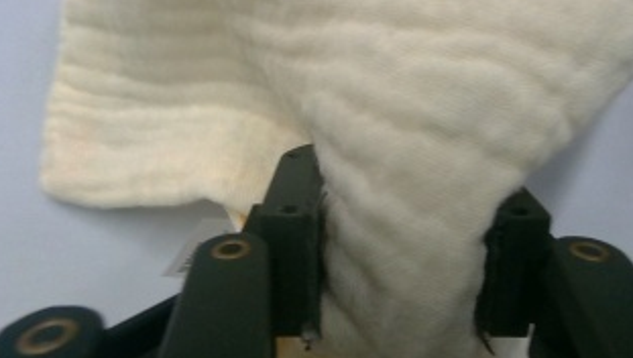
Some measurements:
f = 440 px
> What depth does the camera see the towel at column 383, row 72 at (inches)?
Roughly 3.3 inches.
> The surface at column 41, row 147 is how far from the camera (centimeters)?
Roughly 13.8 centimeters.
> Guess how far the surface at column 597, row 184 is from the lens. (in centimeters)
Roughly 12.5 centimeters.
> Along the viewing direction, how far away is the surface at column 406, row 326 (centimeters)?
Roughly 8.6 centimeters.
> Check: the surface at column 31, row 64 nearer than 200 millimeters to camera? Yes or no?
Yes.
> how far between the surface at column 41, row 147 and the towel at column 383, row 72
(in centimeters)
Roughly 10.9 centimeters.
